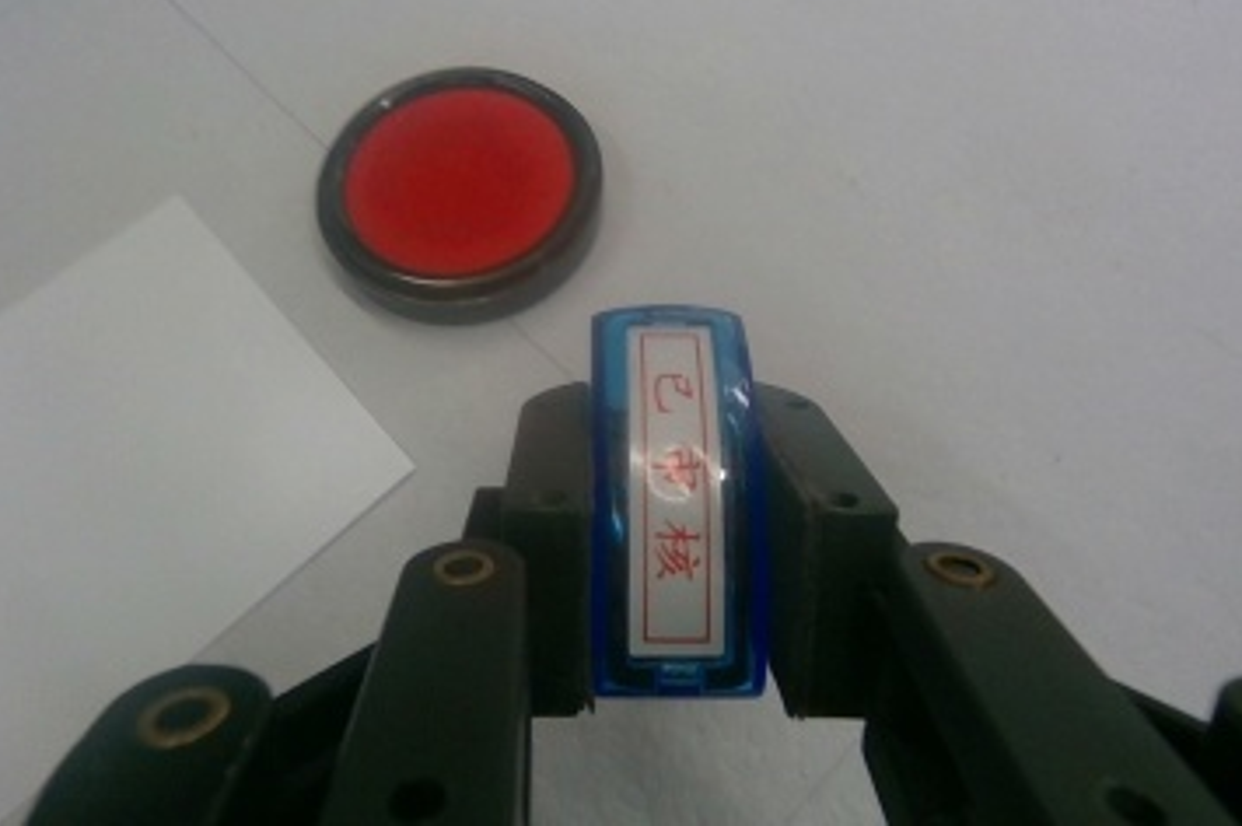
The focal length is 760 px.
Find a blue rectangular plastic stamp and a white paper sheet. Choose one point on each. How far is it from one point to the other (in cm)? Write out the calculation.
Blue rectangular plastic stamp: at (676, 509), depth ≈ 8.5 cm
White paper sheet: at (117, 463), depth ≈ 17.1 cm
Offset across the image ≈ 11.7 cm
Depth offset = 17.1 - 8.5 = 8.6 cm
Straight-line distance = √(offset across the image² + depth offset²) = √(11.7² + 8.6²) = 14.5 cm
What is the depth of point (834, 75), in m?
0.204
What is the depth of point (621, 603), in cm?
8.4
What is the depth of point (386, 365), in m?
0.177
